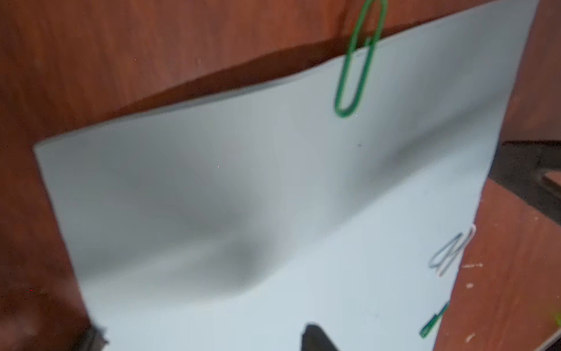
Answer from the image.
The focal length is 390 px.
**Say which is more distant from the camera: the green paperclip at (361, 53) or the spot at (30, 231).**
the green paperclip at (361, 53)

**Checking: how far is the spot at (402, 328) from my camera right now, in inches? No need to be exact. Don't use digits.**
eight inches

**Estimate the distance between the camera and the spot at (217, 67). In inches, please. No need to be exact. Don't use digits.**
three inches

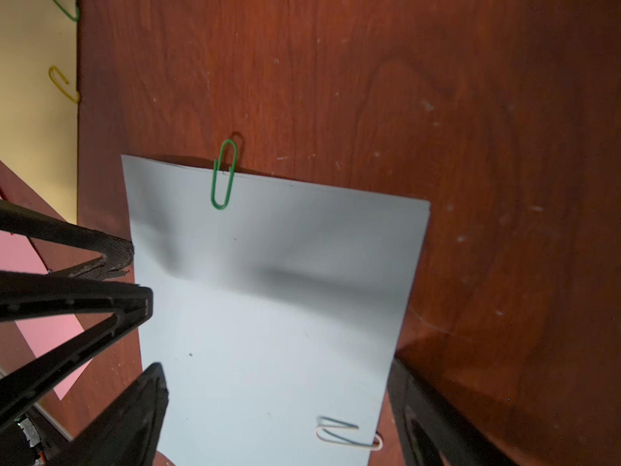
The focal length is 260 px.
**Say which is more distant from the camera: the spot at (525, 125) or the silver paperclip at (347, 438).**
the silver paperclip at (347, 438)

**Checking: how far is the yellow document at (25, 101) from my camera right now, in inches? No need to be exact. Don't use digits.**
six inches

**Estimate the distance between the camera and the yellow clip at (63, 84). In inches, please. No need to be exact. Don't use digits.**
five inches

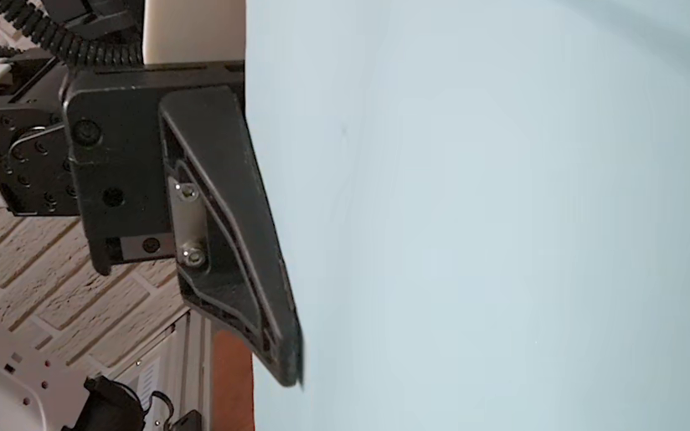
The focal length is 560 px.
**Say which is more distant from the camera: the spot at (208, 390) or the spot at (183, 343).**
the spot at (183, 343)

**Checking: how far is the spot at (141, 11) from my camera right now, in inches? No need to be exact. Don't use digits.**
seven inches

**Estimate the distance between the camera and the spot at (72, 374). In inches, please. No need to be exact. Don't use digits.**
eighteen inches

